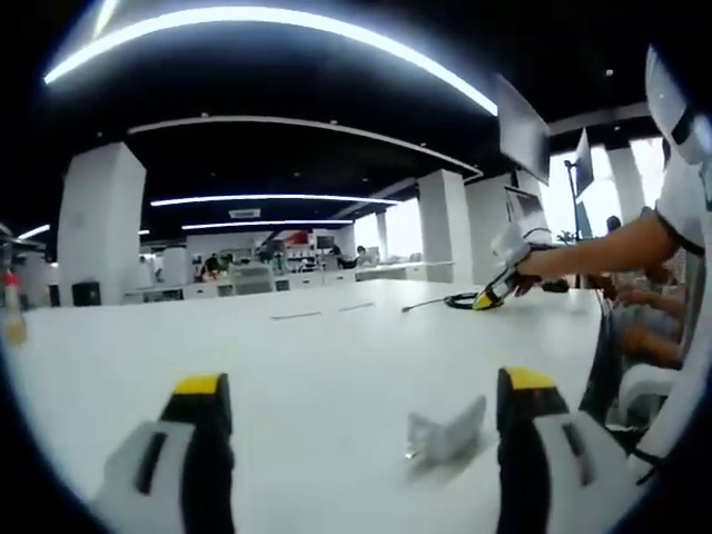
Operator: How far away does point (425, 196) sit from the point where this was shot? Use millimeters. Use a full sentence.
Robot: Point (425, 196) appears at a camera distance of 4749 mm.
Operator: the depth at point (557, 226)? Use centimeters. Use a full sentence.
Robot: Point (557, 226) is at a depth of 300 cm.
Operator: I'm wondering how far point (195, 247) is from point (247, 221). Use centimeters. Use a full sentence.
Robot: The direct distance between point (247, 221) and point (195, 247) works out to 169 cm.
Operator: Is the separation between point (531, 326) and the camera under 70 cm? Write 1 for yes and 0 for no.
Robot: 1
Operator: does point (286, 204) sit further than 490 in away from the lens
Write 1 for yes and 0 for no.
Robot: 0
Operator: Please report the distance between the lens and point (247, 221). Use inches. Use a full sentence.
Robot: Point (247, 221) appears at a camera distance of 218 in.
